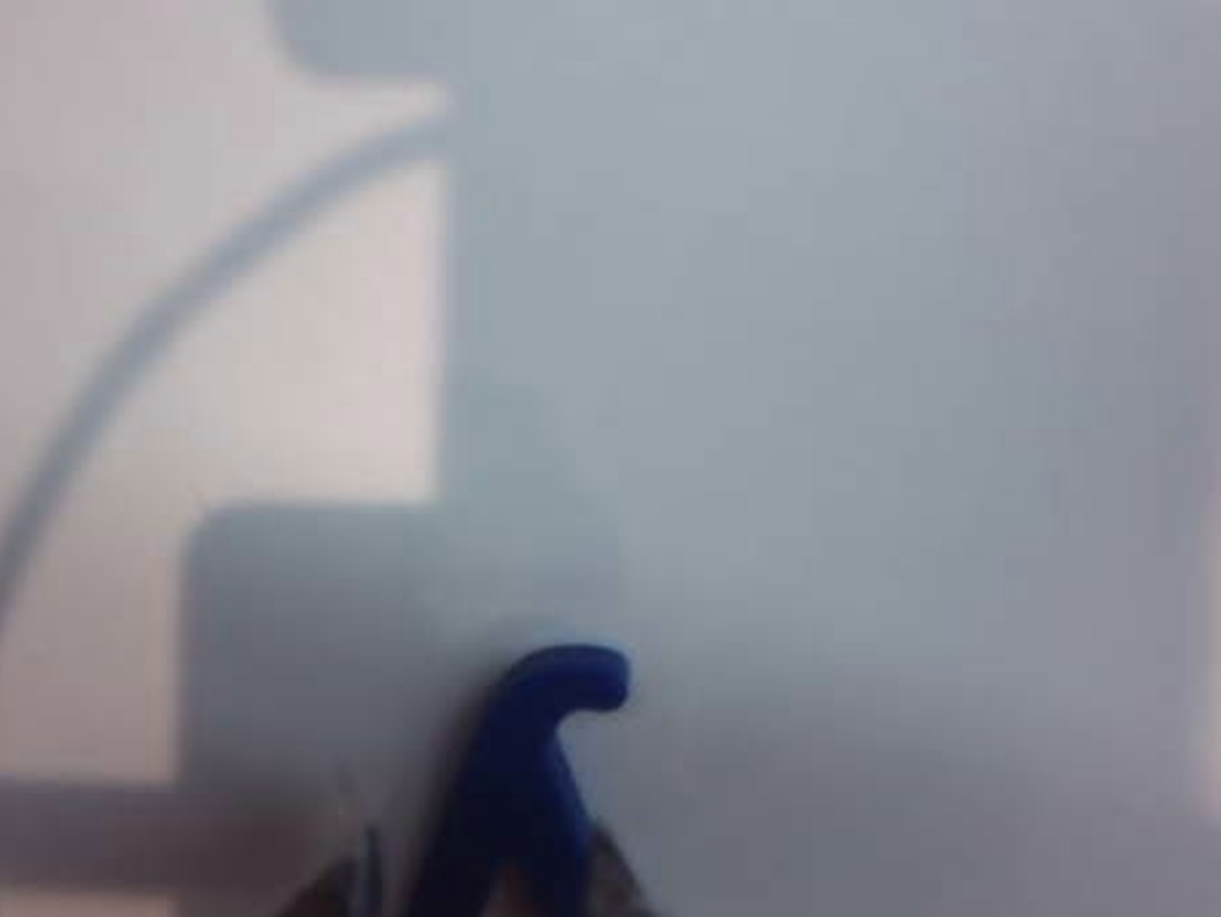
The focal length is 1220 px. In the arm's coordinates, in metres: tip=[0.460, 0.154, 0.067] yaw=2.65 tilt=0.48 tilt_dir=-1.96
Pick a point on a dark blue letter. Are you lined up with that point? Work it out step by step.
Dark blue letter: pixel (515, 802)
Where the gripper would land: (517, 740)
Error right in the image ≈ 0.000 m
Error up in the image ≈ -0.007 m
Image right, in the arm's axes = (cos(yaw), sin(yaw)) = (cos(2.65), sin(2.65)) = (-0.882, 0.472)
Image up, in the arm's axes = (-sin(yaw), cos(yaw)) = (-0.472, -0.882)
Move = error right × image right + error up × image up = 0.000 × (-0.882, 0.472) + (-0.007) × (-0.472, -0.882) = (0.003, 0.006) m
New position = tip + move = (0.460, 0.154) + (0.003, 0.006) = (0.463, 0.160) m
Distance to move = √(0.003² + 0.006²) = 0.007 m
Lined up (within 0.02 m)? 0.007 < 0.02, so yes
